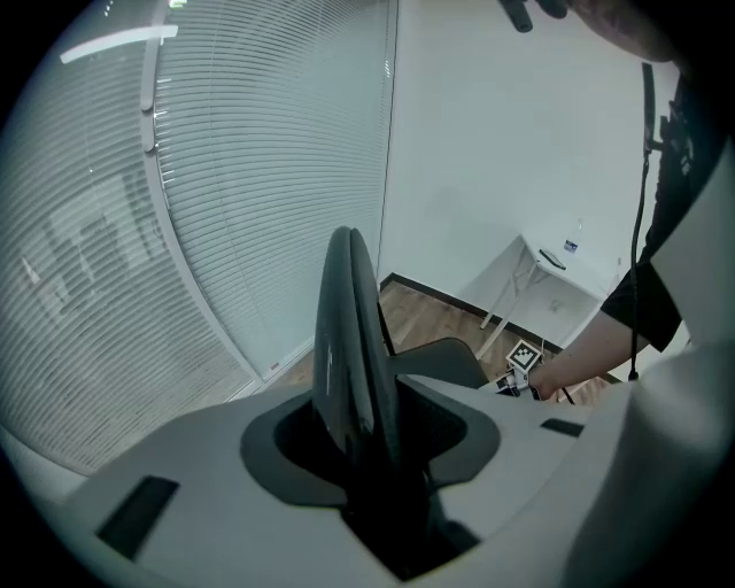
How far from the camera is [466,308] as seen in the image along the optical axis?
1404 mm

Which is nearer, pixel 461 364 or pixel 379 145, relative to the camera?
pixel 461 364

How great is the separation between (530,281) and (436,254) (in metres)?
0.752

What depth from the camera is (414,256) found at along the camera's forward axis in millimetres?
1460

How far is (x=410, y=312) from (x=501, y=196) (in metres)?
1.063

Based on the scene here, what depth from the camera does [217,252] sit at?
446mm

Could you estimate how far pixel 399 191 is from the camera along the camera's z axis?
1.209 meters

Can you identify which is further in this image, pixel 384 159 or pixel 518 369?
pixel 384 159

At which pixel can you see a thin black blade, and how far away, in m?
[350,333], 0.087 m

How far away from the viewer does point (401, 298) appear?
1529mm

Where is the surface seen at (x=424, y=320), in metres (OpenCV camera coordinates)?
(0.439, 0.213, 1.318)

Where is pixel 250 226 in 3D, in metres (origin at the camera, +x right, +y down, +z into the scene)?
(-0.405, -0.232, 0.508)

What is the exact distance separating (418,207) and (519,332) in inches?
53.45

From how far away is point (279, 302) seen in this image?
0.742 m

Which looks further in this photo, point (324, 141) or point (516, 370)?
point (324, 141)

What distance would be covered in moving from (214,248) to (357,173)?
0.739 metres

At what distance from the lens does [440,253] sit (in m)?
1.308

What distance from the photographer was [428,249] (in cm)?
134.9
